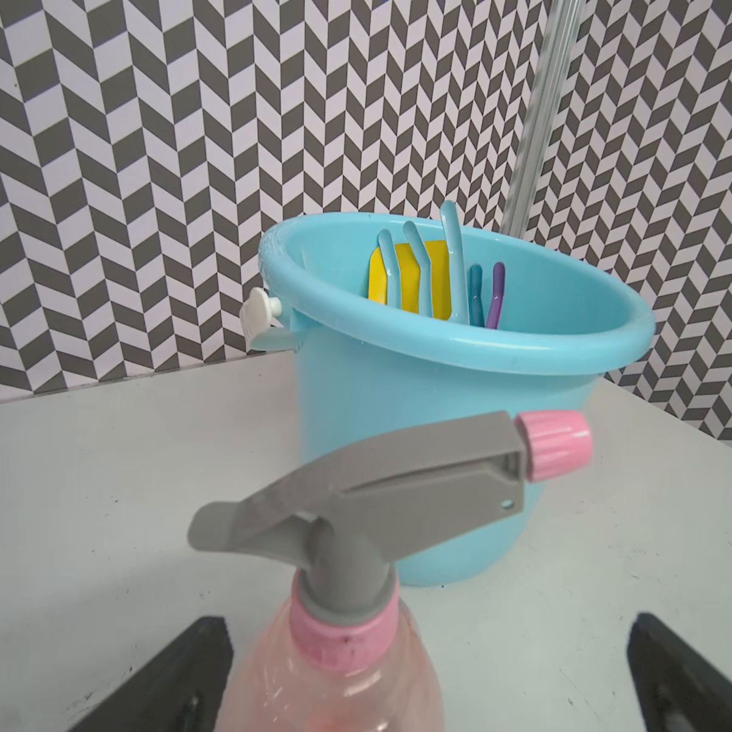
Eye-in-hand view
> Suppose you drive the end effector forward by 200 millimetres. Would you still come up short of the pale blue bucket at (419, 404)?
No.
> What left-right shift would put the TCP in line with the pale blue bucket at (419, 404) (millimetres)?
Right by 10 millimetres.
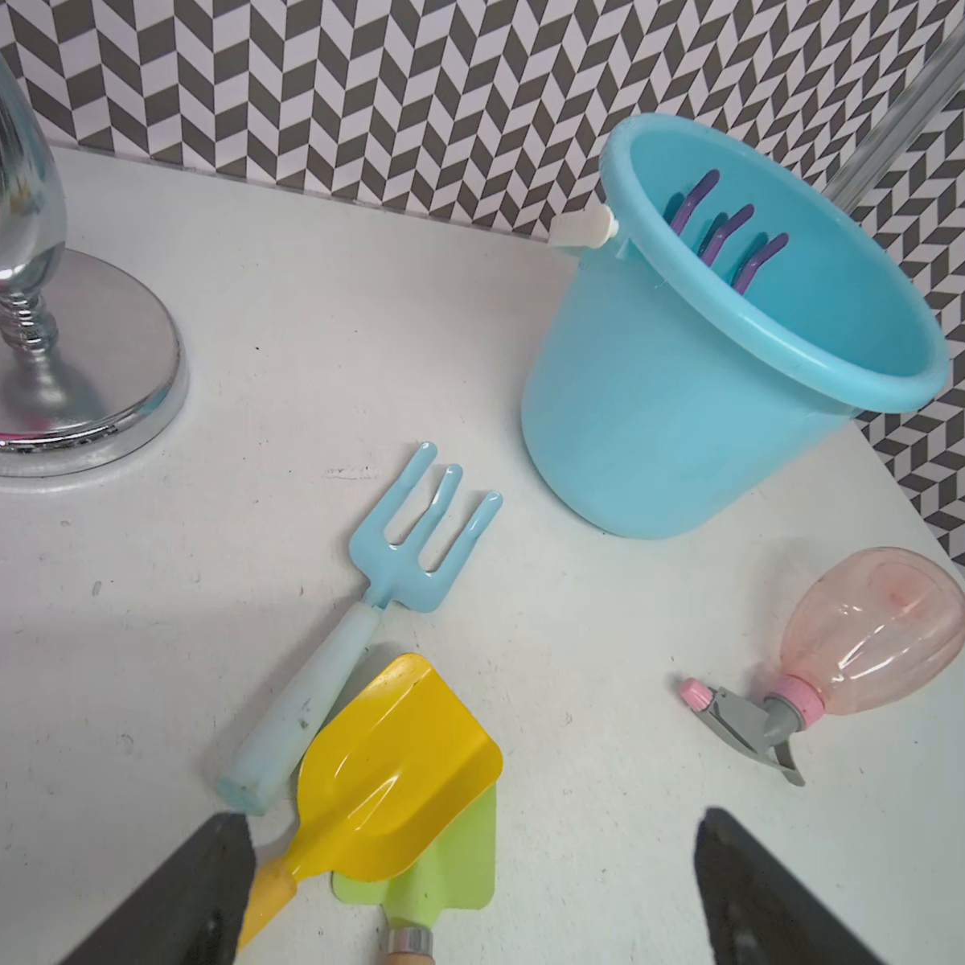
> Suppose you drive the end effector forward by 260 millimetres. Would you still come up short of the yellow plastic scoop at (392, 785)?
No.
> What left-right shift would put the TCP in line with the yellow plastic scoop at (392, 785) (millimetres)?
Left by 20 millimetres.
